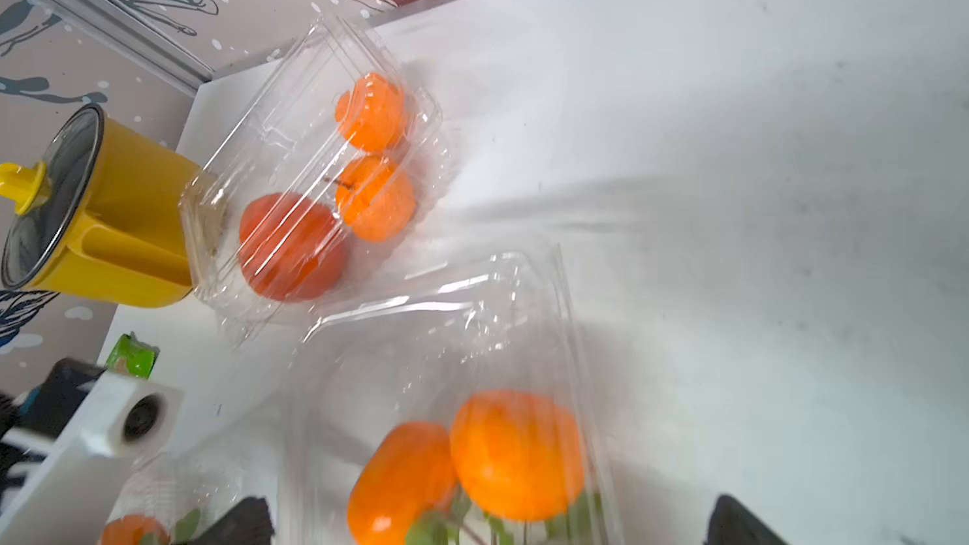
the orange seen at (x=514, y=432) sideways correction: right 0.4 inches
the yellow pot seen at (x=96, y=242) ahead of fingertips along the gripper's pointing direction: 10.2 inches
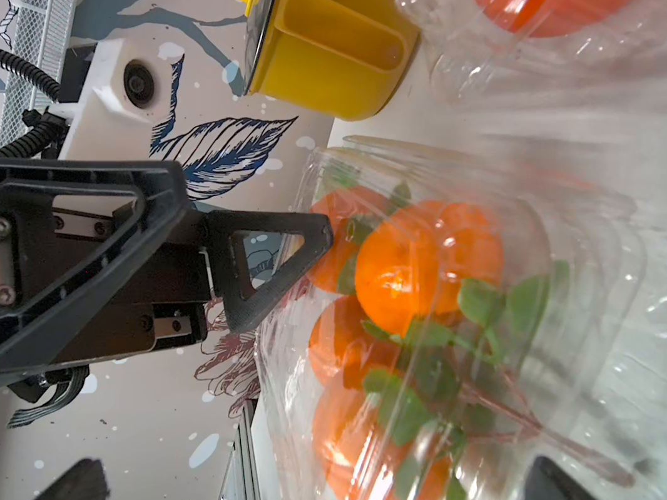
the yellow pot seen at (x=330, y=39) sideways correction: right 0.4 inches
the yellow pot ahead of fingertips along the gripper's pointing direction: 10.0 inches
